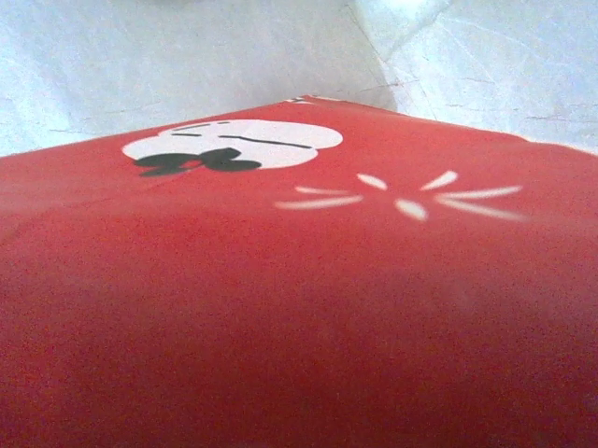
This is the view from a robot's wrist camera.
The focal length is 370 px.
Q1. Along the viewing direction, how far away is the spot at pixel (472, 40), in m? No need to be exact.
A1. The camera is 0.23 meters from the spot at pixel (472, 40).

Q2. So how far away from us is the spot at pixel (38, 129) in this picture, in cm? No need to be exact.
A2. It's 27 centimeters away.

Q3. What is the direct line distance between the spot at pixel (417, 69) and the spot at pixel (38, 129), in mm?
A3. Straight line: 272 millimeters.

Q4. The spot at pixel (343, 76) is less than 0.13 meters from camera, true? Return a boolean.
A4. False

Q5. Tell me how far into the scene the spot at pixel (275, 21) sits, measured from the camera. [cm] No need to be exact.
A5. The spot at pixel (275, 21) sits about 23 centimeters away.

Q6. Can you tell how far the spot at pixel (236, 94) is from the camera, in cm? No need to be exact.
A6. Roughly 25 centimeters.

